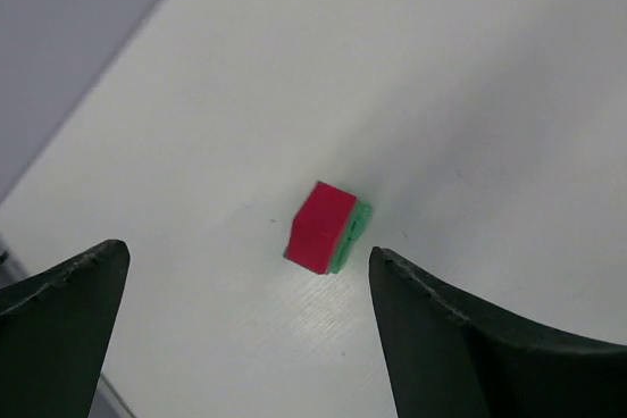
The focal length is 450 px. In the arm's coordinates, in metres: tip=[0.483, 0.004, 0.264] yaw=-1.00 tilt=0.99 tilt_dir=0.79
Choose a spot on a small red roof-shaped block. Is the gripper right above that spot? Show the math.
Small red roof-shaped block: pixel (323, 217)
Where the gripper would land: (328, 248)
Gap right in the picture ≈ -0.004 m
Gap up in the picture ≈ 0.020 m
Picture right, in the arm's axes = (cos(yaw), sin(yaw)) = (cos(-1.00), sin(-1.00)) = (0.540, -0.841)
Picture up, in the arm's axes = (-sin(yaw), cos(yaw)) = (0.841, 0.540)
Move = gap right × picture right + gap up × picture up = -0.004 × (0.540, -0.841) + 0.020 × (0.841, 0.540) = (0.015, 0.014) m
Goal = tip + move = (0.483, 0.004) + (0.015, 0.014) = (0.498, 0.018) m
Length of the move = √(0.015² + 0.014²) = 0.021 m
Lined up (within 0.02 m)? 0.021 ≥ 0.02, so no
